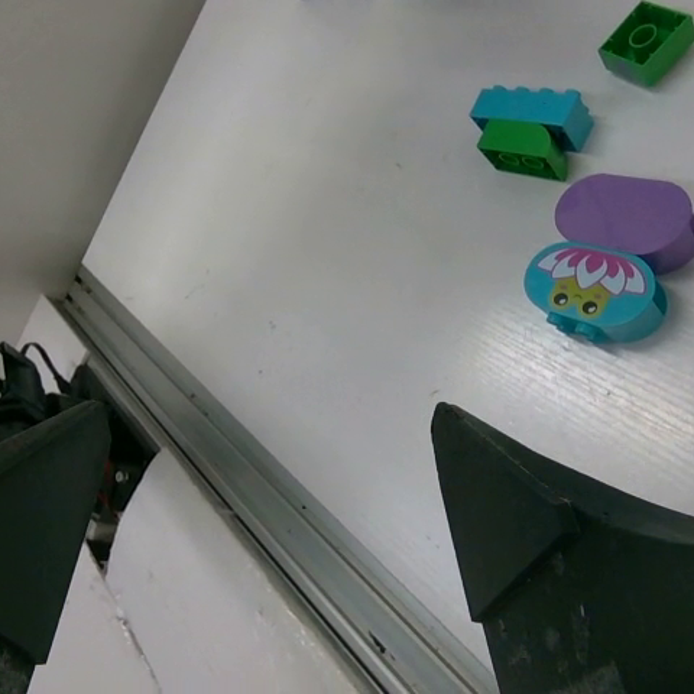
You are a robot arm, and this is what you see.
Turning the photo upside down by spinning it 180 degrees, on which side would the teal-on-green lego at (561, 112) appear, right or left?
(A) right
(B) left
B
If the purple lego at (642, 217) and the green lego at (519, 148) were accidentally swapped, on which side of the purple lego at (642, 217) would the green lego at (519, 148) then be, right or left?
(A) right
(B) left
A
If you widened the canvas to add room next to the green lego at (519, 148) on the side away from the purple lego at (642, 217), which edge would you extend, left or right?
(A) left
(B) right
A
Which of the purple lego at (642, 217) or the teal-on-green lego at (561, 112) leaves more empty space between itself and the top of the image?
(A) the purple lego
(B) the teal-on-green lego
A
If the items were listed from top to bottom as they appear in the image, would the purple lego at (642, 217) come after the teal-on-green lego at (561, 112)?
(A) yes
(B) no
A
